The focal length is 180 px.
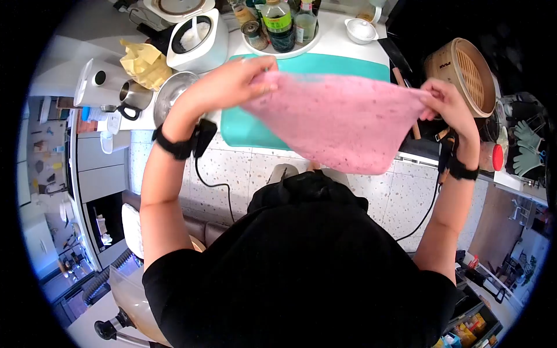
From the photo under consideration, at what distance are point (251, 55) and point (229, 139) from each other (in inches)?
13.45

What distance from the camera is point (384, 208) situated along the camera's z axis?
142.4cm

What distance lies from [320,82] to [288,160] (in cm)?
114.1

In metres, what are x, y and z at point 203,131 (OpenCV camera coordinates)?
(-0.138, -0.069, 0.260)

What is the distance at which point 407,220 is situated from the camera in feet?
4.704

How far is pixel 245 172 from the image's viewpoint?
57.21 inches

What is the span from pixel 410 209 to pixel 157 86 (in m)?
2.091

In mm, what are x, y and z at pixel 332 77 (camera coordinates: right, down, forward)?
(74, -165, 267)

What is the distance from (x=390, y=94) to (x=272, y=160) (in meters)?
1.196

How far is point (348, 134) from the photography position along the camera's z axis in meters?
0.399

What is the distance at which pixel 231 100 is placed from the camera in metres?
0.203

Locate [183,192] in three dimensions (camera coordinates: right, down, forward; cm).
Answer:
(-105.8, 18.4, 156.1)

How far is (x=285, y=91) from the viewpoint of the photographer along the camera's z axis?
0.888 feet

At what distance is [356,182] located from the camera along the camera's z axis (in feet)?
4.538

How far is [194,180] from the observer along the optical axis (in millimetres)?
1533

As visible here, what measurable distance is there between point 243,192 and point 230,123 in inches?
38.41

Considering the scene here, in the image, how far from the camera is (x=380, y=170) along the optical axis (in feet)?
1.391
